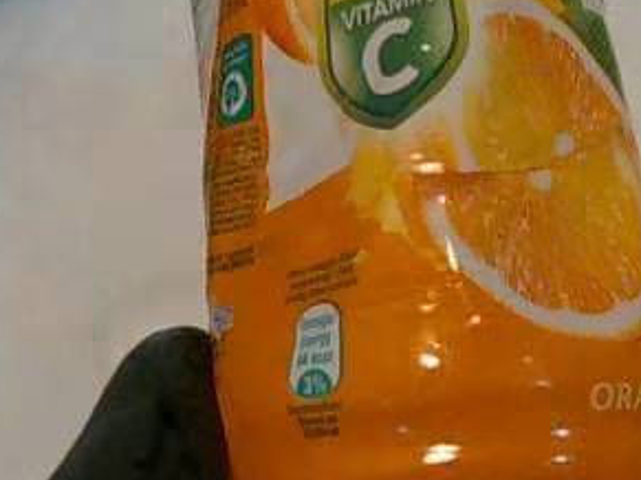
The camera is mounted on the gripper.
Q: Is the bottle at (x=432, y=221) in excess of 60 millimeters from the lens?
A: Yep.
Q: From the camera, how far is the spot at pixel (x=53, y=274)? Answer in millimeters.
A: ~196 millimeters.
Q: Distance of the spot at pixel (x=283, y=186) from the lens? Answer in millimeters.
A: ~88 millimeters.
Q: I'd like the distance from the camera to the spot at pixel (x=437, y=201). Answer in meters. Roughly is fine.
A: ~0.08 meters.
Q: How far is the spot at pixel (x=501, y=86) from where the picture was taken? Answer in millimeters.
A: ~84 millimeters.
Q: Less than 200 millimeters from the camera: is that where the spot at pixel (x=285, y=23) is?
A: Yep.
